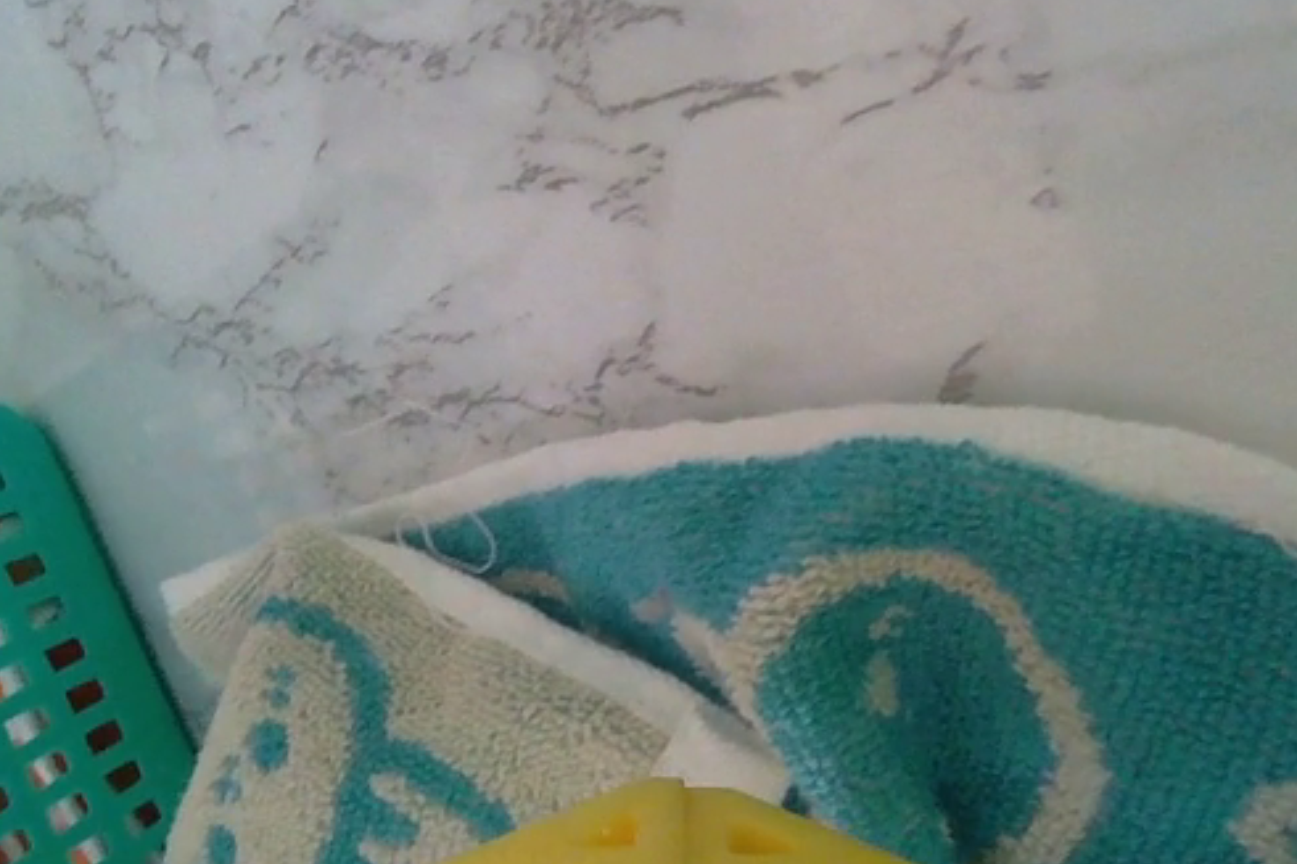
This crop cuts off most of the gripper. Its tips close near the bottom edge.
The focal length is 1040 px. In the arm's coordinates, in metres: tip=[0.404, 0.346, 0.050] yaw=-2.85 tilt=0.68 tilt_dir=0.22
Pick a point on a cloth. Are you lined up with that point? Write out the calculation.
Cloth: pixel (1145, 685)
Spot straight below the gripper: (764, 767)
Offset right in the image ≈ 0.030 m
Offset up in the image ≈ 0.016 m
Image right, in the arm's axes = (cos(yaw), sin(yaw)) = (cos(-2.85), sin(-2.85)) = (-0.958, -0.287)
Image up, in the arm's axes = (-sin(yaw), cos(yaw)) = (0.287, -0.958)
Move = offset right × image right + offset up × image up = 0.030 × (-0.958, -0.287) + 0.016 × (0.287, -0.958) = (-0.024, -0.024) m
Target = tip + move = (0.404, 0.346) + (-0.024, -0.024) = (0.380, 0.322) m
Length of the move = √((-0.024)² + (-0.024)²) = 0.034 m
Lined up (within 0.02 m)? 0.034 ≥ 0.02, so no
